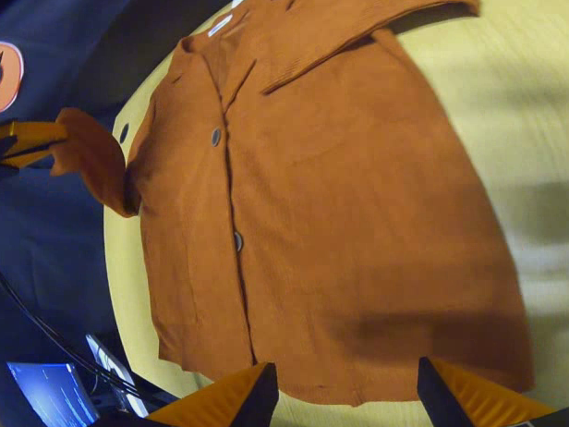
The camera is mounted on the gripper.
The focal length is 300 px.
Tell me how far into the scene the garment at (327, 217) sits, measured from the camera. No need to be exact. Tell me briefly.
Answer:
Approximately 22 centimetres.
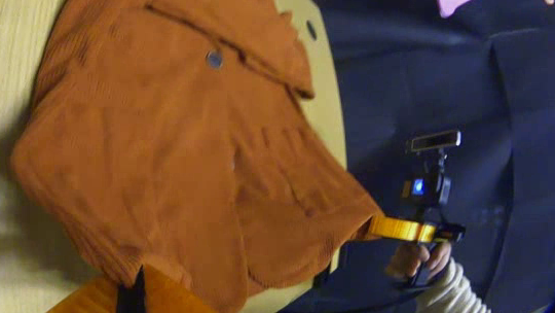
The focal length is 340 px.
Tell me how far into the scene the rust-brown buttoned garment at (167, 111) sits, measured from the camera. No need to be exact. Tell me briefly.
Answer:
Approximately 24 centimetres.
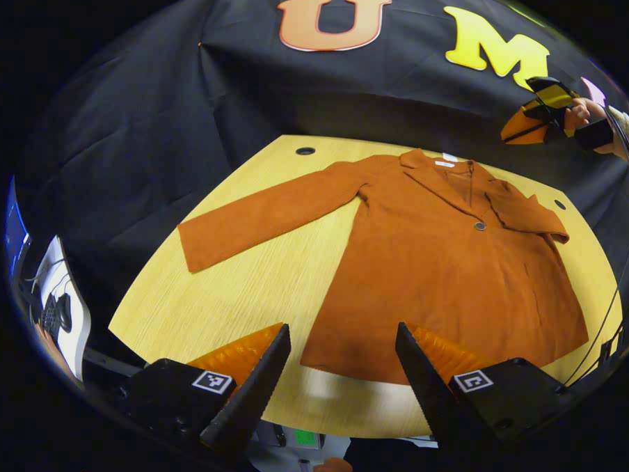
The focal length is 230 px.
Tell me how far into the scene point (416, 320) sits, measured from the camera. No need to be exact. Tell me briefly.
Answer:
Approximately 22 centimetres.
